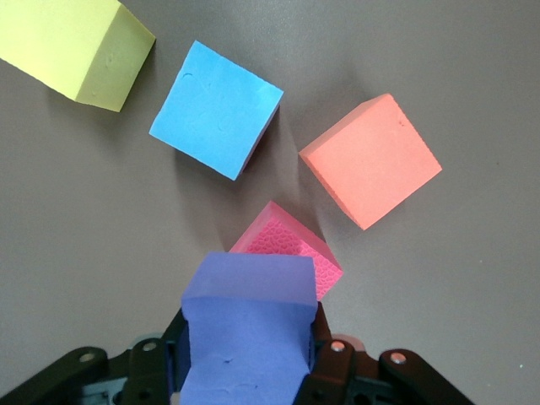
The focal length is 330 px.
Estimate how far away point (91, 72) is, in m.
0.191
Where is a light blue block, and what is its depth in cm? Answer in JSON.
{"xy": [218, 110], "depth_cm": 19.4}
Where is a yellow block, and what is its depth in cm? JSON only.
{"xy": [85, 46], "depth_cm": 18.5}
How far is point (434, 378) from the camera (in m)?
0.097
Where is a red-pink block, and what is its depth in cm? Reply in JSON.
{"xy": [274, 232], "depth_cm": 20.5}
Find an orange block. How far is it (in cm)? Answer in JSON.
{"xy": [372, 159], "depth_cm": 19.9}
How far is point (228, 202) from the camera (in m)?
0.263
